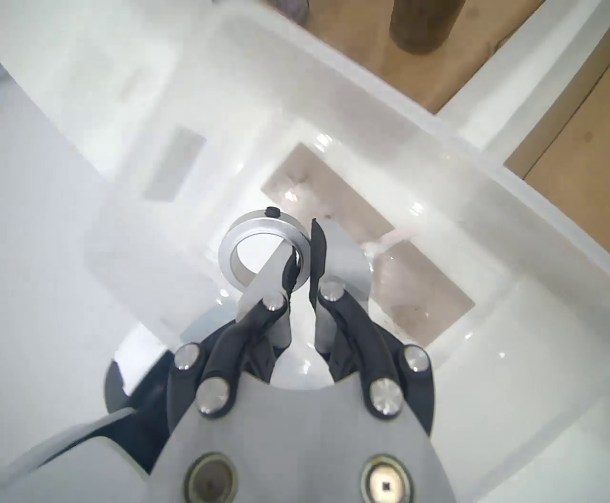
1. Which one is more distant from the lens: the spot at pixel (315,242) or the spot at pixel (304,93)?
the spot at pixel (304,93)
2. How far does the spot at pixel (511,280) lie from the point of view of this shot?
about 189 millimeters
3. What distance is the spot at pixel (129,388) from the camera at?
about 275 millimeters
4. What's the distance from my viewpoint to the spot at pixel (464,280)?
about 196 millimeters
